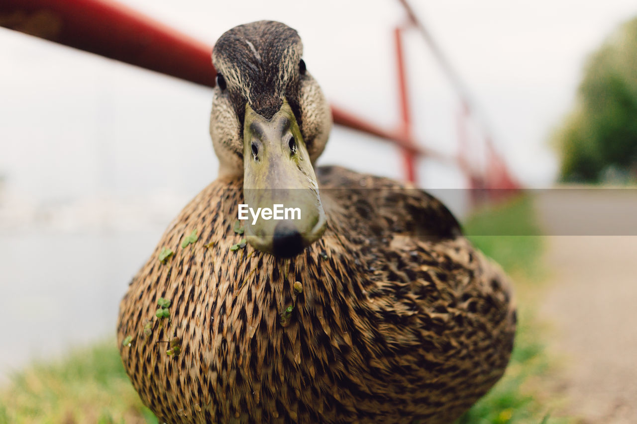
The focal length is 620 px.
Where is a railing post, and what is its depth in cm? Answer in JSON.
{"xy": [404, 108], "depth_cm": 246.0}
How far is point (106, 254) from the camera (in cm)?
152.2
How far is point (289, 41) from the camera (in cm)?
83.2
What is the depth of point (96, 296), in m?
1.576
